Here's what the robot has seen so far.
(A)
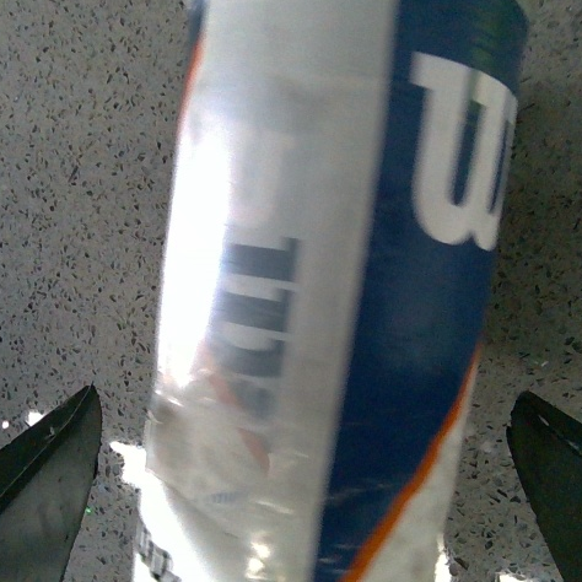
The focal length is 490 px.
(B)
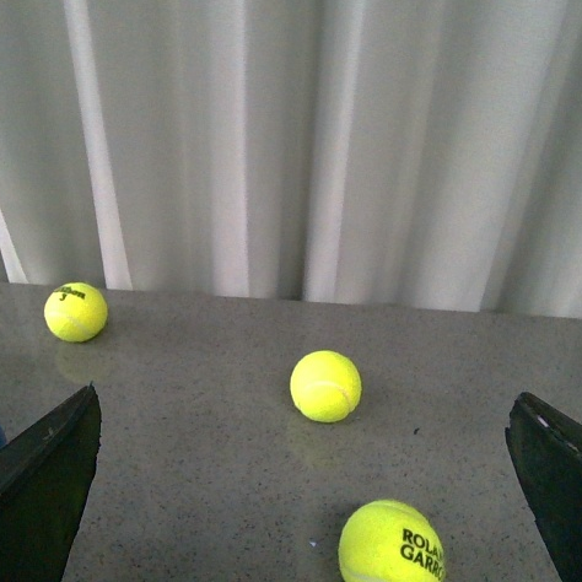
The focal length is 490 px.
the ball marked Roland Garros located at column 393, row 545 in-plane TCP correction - 75 mm to the right, then 211 mm down.
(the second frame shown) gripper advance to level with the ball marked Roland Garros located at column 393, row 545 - 103 mm.
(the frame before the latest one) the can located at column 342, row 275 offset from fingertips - 5 mm to the right, then 34 mm up, then 9 mm back.
